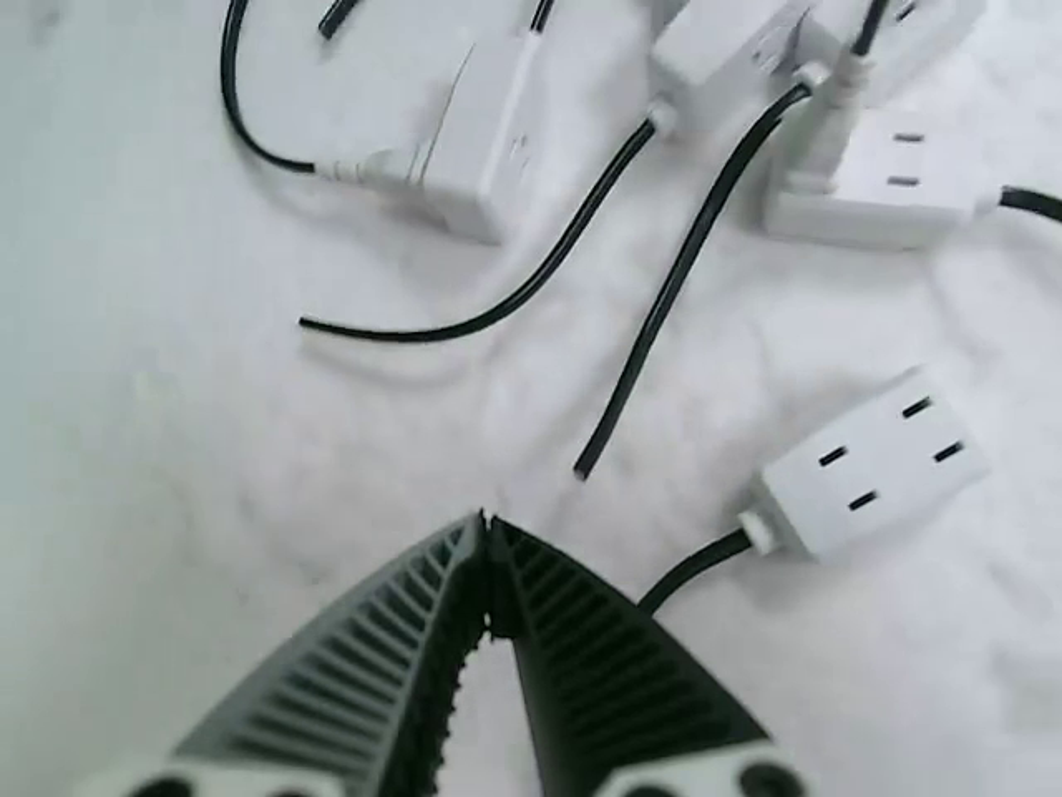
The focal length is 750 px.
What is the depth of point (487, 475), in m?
0.208
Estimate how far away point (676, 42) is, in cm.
19.5
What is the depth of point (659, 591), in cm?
18.8
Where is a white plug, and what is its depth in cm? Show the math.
Location: (462, 175)
Endpoints: (412, 205), (483, 41)
Span in pixels = sqrt((483 - 412)^2 + (205 - 41)^2) = 179 px
Real span: about 4.9 cm
Distance = focal length * real span / span in pixels = 750 * 4.9 / 179 = 20.5 cm
